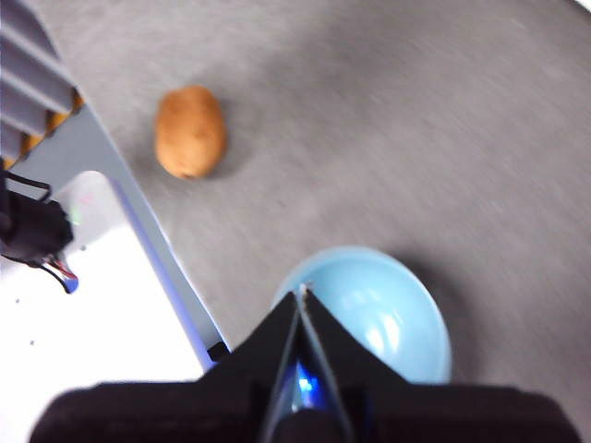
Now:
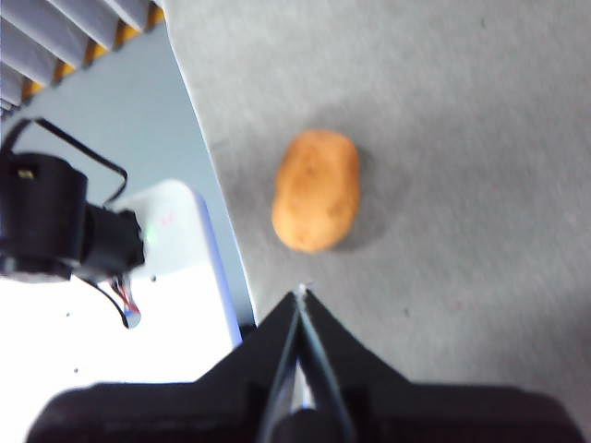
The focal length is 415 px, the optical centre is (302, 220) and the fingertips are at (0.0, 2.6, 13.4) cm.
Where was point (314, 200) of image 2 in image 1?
[182, 129]
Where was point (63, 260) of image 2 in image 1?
out of view
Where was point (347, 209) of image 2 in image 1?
[213, 134]
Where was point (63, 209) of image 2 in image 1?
out of view
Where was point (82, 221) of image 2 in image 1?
[6, 205]
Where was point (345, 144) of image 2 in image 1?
[200, 88]
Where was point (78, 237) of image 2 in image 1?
[4, 218]
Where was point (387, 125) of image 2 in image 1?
[238, 78]
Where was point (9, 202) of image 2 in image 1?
out of view
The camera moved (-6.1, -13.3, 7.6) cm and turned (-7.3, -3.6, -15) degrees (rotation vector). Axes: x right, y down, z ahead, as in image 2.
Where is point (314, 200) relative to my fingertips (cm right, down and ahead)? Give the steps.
Same point in image 1: (182, 129)
Lens distortion: small
With the camera's turn undone = (182, 129) rotated by (7.3, 3.6, 15) degrees = (240, 48)
Shift in y = 48 - 200 = -152 px
Pixels from centre = 48 - 220 = -172 px
Depth = (focal length × move down - pixels from centre × move ahead) / shift = (415 × (-13.3) - (-172) × 7.6) / (-152) = (-5519.5 - (-1307.2)) / (-152) = -4212.3 / (-152) = 27.7 cm
Right of the camera = (x - centre x) × depth / focal length = (314 - 302) × 27.7 / 415 = 0.8 cm
Down from the camera = (y - centre y) × depth / focal length = (200 - 220) × 27.7 / 415 = -1.3 cm
From the fingertips = (right, down, depth) - fingertips = (0.8, -1.3, 27.7) - (0.0, 2.6, 13.4) = (0.8, -3.9, 14.3) cm
Between the fingers? no
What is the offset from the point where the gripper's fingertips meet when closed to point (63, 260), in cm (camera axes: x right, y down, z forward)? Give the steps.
Same point in image 1: out of view, so can't triangulate
Estimated depth ≈ 27.4 cm
Right of the camera = (x - centre x) × depth / focal length = (63 - 302) × 27.4 / 415 = -15.8 cm
Down from the camera = (y - centre y) × depth / focal length = (260 - 220) × 27.4 / 415 = 2.6 cm
From the fingertips = (right, down, depth) - fingertips = (-15.8, 2.6, 27.4) - (0.0, 2.6, 13.4) = (-15.8, 0.0, 14.0) cm
Between the fingers? no
